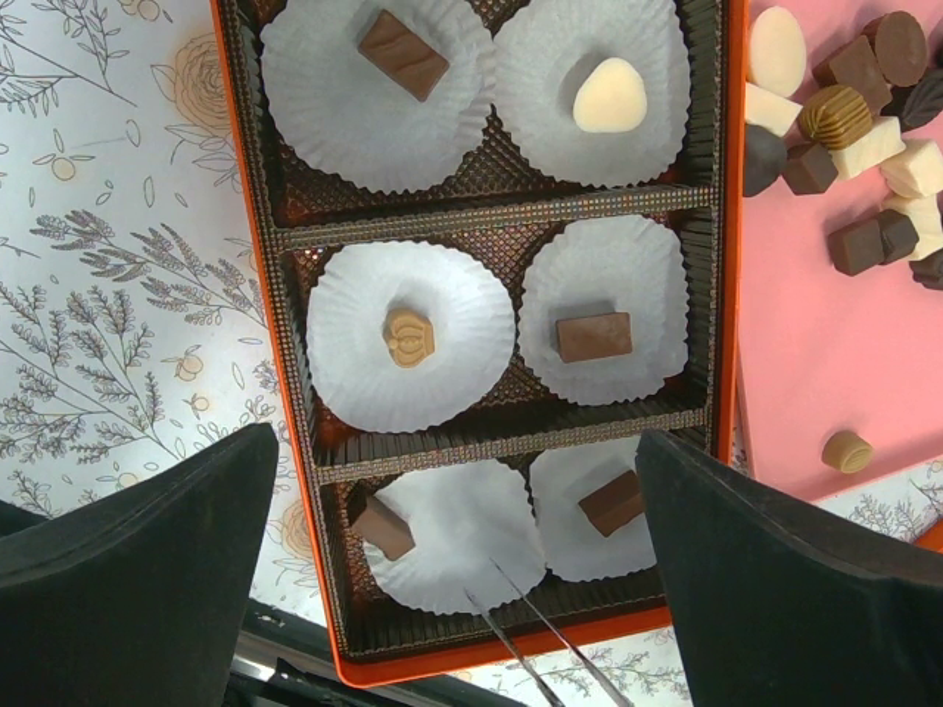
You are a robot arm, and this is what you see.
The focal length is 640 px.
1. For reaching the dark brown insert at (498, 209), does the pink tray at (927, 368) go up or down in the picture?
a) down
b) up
b) up
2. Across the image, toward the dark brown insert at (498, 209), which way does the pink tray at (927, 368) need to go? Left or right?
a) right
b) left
b) left
